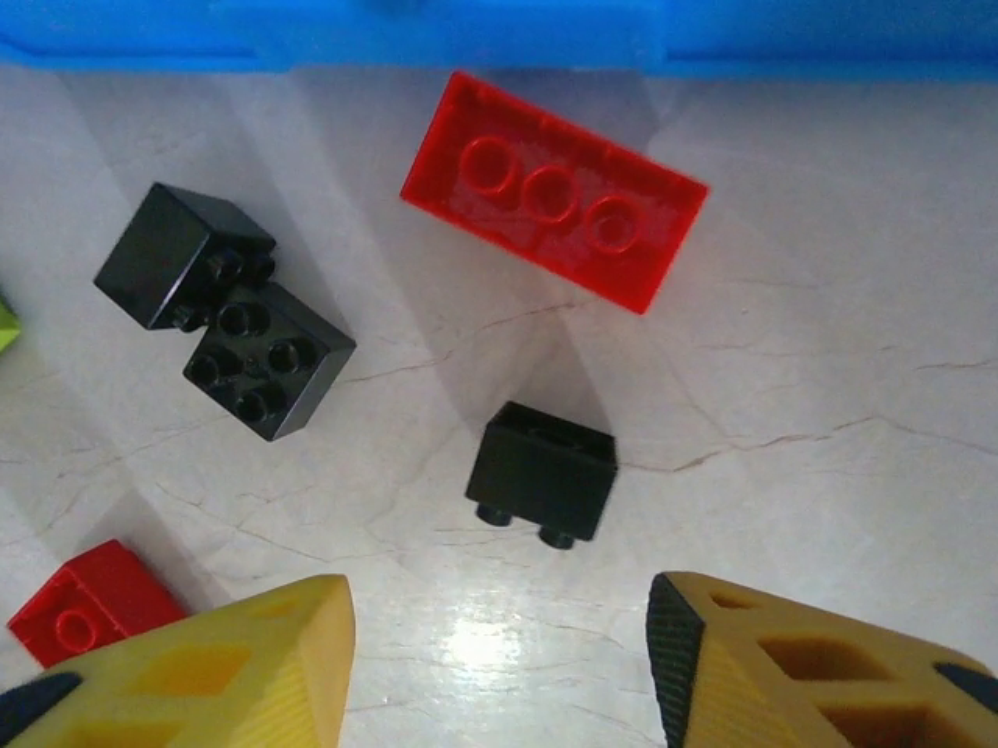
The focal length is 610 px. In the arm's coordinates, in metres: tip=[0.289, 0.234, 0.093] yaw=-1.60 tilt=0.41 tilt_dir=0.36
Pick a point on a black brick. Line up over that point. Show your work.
Black brick: at (540, 471)
Where the gripper would land: (535, 512)
Gap right in the image ≈ 0.002 m
Gap up in the image ≈ 0.010 m
Image right, in the arm's axes = (cos(yaw), sin(yaw)) = (cos(-1.60), sin(-1.60)) = (-0.029, -1.000)
Image up, in the arm's axes = (-sin(yaw), cos(yaw)) = (1.000, -0.029)
Move = gap right × image right + gap up × image up = 0.002 × (-0.029, -1.000) + 0.010 × (1.000, -0.029) = (0.010, -0.002) m
New position = tip + move = (0.289, 0.234) + (0.010, -0.002) = (0.299, 0.232) m
Distance to move = √(0.010² + (-0.002)²) = 0.010 m
Already lined up (within 0.02 m)? 0.010 < 0.02, so yes
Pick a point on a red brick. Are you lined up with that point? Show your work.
Red brick: at (554, 190)
Where the gripper would land: (535, 512)
Gap right in the image ≈ 0.005 m
Gap up in the image ≈ 0.074 m
Image right, in the arm's axes = (cos(yaw), sin(yaw)) = (cos(-1.60), sin(-1.60)) = (-0.029, -1.000)
Image up, in the arm's axes = (-sin(yaw), cos(yaw)) = (1.000, -0.029)
Move = gap right × image right + gap up × image up = 0.005 × (-0.029, -1.000) + 0.074 × (1.000, -0.029) = (0.074, -0.007) m
New position = tip + move = (0.289, 0.234) + (0.074, -0.007) = (0.363, 0.227) m
Distance to move = √(0.074² + (-0.007)²) = 0.074 m
Lined up (within 0.02 m)? 0.074 ≥ 0.02, so no
